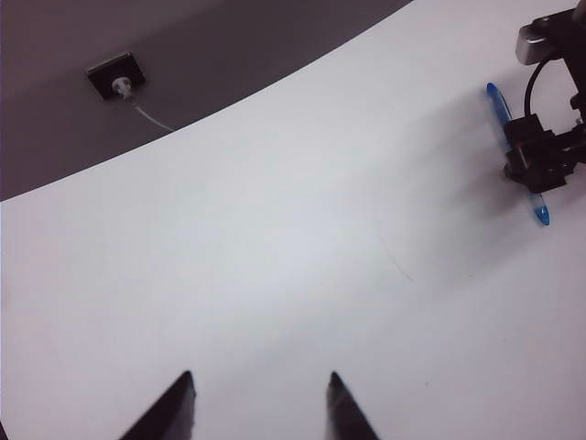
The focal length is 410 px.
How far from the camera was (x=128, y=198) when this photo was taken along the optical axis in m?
0.382

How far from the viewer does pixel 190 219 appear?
1.243 feet

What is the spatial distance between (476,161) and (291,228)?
19.2 cm

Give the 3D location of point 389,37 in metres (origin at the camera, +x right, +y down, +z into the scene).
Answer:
(0.094, -0.195, 0.444)

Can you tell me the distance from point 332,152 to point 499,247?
176mm

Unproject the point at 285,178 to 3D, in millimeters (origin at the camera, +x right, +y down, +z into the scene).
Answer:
(-15, -41, 394)

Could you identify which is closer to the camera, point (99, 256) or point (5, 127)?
point (99, 256)

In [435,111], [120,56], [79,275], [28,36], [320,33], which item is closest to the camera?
[79,275]

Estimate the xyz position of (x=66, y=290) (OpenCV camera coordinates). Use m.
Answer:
(-0.200, 0.059, 0.357)

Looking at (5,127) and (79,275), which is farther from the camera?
(5,127)

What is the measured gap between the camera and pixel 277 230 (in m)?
0.379

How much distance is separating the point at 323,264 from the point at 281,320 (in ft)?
0.201

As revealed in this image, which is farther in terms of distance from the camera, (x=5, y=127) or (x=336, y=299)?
(x=5, y=127)

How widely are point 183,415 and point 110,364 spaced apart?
0.297m

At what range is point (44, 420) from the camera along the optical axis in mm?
327

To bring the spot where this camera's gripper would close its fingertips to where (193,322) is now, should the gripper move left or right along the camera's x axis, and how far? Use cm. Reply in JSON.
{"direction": "left", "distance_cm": 8.2}

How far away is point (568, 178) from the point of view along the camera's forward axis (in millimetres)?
401

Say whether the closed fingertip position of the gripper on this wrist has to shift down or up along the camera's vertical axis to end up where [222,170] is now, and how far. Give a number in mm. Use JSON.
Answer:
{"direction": "up", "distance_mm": 85}

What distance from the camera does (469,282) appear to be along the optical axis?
370 millimetres

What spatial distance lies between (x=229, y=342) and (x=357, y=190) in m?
0.179

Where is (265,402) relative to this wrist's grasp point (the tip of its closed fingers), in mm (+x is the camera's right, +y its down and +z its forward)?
(-19, 109, 243)

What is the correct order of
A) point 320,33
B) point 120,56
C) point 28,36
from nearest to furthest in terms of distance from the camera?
1. point 28,36
2. point 120,56
3. point 320,33

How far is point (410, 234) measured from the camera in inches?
15.03

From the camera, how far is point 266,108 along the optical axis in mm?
414

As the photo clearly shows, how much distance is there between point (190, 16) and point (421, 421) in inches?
28.42

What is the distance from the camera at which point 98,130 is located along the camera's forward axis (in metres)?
0.852

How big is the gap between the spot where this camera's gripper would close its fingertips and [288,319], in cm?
26.6
